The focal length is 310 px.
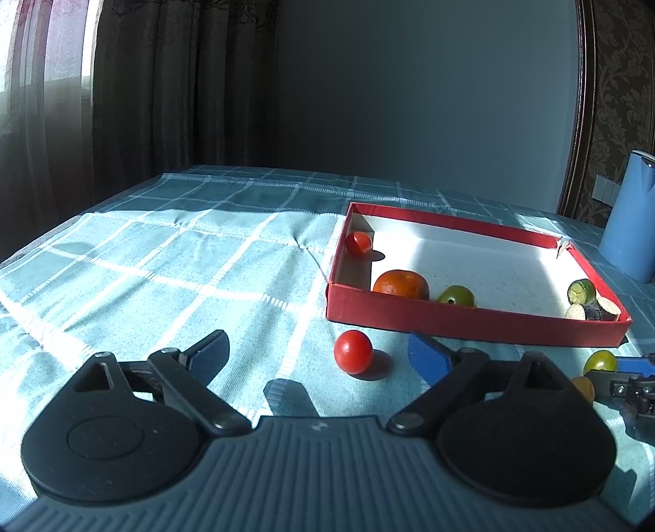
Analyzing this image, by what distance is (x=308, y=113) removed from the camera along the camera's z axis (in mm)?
1209

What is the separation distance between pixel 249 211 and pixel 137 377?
35.4 centimetres

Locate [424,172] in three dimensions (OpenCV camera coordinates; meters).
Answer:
(0.414, -0.345, 1.123)

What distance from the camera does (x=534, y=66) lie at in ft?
2.439

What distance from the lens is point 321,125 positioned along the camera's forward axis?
121.1 cm

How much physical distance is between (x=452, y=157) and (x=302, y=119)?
2.142 feet

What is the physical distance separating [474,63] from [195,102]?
1.023 meters

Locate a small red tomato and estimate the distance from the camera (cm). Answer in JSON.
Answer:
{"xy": [358, 244], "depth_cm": 30.9}

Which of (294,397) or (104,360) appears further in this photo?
(294,397)

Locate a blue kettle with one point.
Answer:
(631, 217)

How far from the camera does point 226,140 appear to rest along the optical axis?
1122 millimetres

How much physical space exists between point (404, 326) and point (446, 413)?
158mm

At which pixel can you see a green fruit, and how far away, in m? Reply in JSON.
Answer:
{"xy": [457, 294], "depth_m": 0.214}

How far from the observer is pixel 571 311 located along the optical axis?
211mm

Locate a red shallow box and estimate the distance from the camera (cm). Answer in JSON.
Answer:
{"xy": [470, 323], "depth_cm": 20.6}

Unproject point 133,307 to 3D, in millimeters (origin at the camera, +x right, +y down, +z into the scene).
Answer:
(-154, 39, 217)

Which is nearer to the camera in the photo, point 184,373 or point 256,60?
point 184,373

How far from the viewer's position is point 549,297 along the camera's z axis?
0.271 meters

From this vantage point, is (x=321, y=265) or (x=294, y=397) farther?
(x=321, y=265)

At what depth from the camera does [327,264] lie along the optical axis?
305mm

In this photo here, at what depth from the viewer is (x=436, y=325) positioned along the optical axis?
0.213 m
